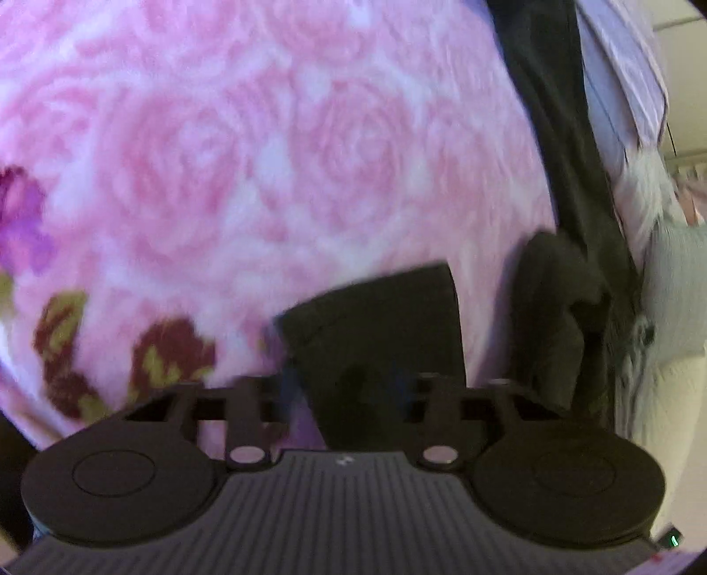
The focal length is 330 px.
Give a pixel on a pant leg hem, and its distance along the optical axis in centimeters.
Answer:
(376,327), 17.6 centimeters

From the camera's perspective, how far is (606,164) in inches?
21.40

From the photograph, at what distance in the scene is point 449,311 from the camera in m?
0.204

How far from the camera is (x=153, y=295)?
132 mm

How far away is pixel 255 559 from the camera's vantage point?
0.035 m

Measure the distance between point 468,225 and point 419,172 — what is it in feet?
0.201

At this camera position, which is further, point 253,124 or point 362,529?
point 253,124

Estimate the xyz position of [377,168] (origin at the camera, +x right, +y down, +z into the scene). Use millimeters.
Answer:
(19, -74, 199)

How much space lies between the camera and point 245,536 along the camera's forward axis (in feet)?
0.130

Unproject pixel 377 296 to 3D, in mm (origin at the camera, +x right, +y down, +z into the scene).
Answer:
(17, 6, 182)

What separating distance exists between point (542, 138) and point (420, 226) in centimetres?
30.4

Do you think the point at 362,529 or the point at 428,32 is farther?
the point at 428,32

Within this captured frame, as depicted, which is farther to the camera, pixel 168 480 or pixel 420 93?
pixel 420 93

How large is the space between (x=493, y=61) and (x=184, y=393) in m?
0.453

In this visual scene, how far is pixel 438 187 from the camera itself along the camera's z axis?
0.756ft

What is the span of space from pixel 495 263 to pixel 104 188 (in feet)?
0.932

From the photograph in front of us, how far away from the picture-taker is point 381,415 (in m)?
0.166

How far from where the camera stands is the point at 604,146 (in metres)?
0.507
